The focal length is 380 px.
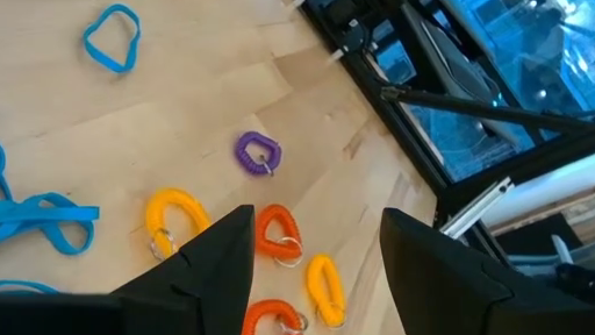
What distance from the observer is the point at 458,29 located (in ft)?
3.799

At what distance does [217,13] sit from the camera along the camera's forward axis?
40.8cm

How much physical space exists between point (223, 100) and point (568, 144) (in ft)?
1.575

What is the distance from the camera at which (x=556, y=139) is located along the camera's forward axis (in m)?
0.543

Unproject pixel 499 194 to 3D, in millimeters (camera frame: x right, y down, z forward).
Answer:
(309, 42, 592)

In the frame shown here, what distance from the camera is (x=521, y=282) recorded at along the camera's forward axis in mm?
67

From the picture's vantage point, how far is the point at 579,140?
521 mm

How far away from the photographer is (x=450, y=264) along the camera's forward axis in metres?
0.073

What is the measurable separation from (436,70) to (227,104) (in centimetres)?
69.8

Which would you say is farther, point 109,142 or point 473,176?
point 473,176

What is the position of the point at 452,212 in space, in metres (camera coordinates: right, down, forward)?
(0.252, 0.073, 0.628)

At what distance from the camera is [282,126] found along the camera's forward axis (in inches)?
15.73

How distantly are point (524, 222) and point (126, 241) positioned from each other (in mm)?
2639

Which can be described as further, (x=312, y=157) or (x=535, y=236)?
(x=535, y=236)

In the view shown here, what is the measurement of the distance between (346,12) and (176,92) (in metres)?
0.394

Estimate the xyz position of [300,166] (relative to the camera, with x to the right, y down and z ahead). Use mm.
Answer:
(2, -1, 388)

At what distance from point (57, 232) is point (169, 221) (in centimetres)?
6.7

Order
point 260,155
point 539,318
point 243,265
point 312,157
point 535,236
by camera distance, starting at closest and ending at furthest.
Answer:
point 539,318
point 243,265
point 260,155
point 312,157
point 535,236

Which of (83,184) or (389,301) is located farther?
(389,301)

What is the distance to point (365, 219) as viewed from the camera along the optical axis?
436mm

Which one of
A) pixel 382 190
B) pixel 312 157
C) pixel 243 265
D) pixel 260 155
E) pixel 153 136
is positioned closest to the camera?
pixel 243 265

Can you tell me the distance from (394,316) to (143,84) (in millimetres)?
322

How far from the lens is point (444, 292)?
0.074 metres
